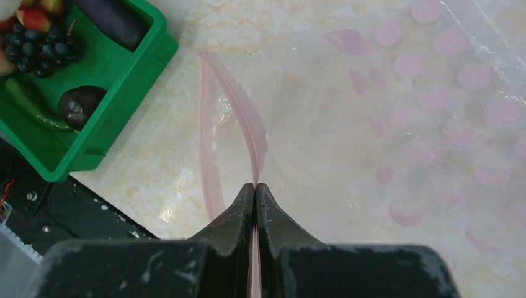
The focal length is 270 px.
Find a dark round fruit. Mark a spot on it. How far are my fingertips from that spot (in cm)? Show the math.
Where the fingertips would meet: pixel (256, 188), depth ~ 14.9 cm
Dark round fruit: pixel (80, 105), depth ~ 32.7 cm
Forward = object depth - fingertip depth = 32.7 - 14.9 = 17.8 cm
Right of the fingertips ~ -22.1 cm
Down from the fingertips ~ -7.6 cm
Straight-line distance = sqrt(forward**2 + right**2 + down**2) = sqrt(17.8**2 + (-22.1)**2 + (-7.6)**2) = 29.4 cm
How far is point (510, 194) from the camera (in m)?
0.257
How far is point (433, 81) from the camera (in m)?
0.284
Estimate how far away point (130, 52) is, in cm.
38.3
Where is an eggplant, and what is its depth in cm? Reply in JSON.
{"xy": [115, 22], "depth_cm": 34.3}
